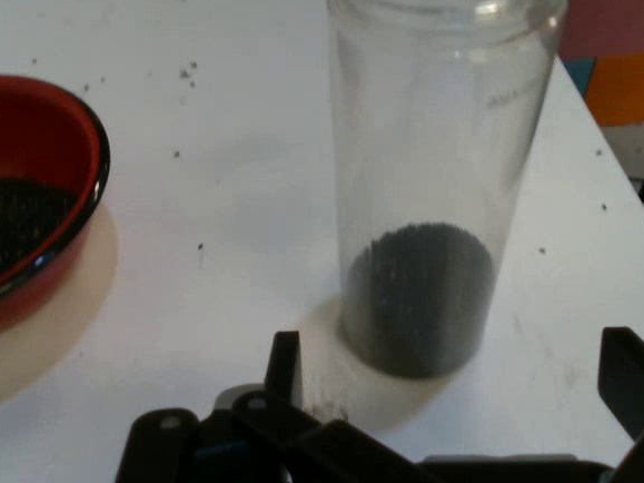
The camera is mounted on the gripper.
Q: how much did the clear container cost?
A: Can't tell that from the photo.
Q: Please tell me the depth of the jar at (438, 178) as seen from the camera. A rough figure will do.
A: 0.19 metres
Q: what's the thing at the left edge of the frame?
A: A red bowl with a black rim
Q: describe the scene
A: A clear cylindrical container with some dark granular material in it stands on a white table between the black gripper fingers. A red bowl with a black rim, also holding dark material, is partly visible on the left. A few dark specks are scattered over the tabletop.
Q: I need to know if the spot at (623, 186) is closer than 0.5 metres to the camera. Yes or no?
A: yes
